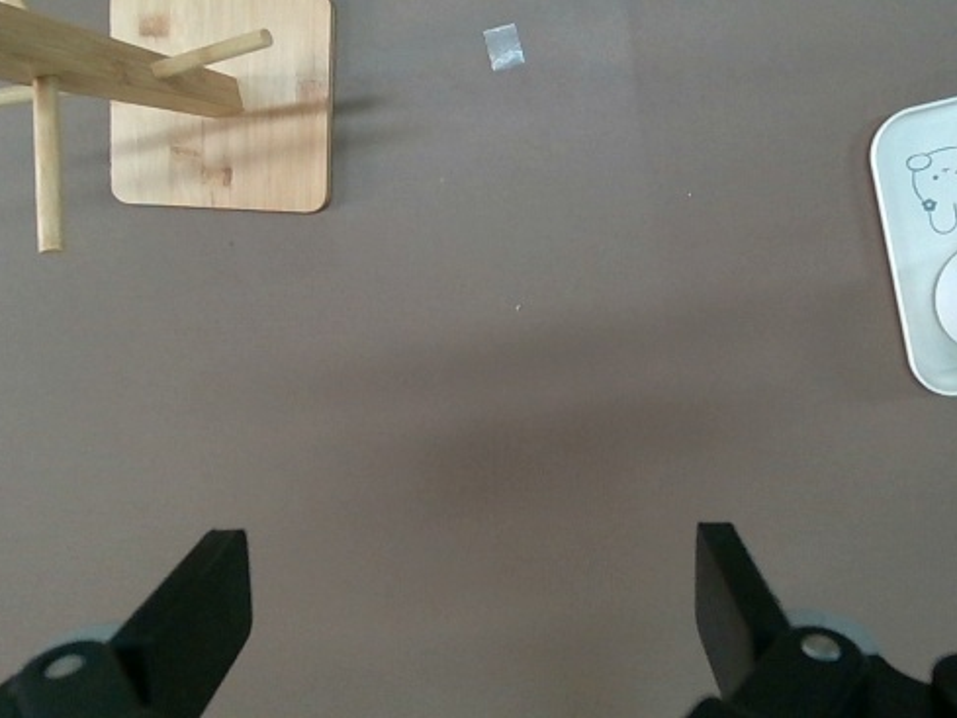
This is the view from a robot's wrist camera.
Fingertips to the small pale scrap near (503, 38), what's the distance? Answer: 17.5 in
